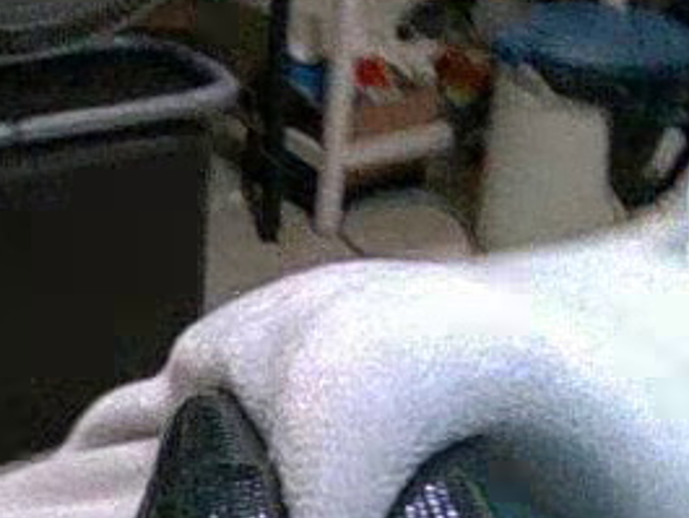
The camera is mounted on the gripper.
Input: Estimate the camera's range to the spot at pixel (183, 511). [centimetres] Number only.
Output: 7.0
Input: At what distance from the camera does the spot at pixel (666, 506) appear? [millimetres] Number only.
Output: 100
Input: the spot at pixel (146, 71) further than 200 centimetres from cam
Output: no
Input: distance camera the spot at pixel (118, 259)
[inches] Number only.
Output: 36.8
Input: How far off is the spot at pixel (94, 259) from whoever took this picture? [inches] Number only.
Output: 36.3
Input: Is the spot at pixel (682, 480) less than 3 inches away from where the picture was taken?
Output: no
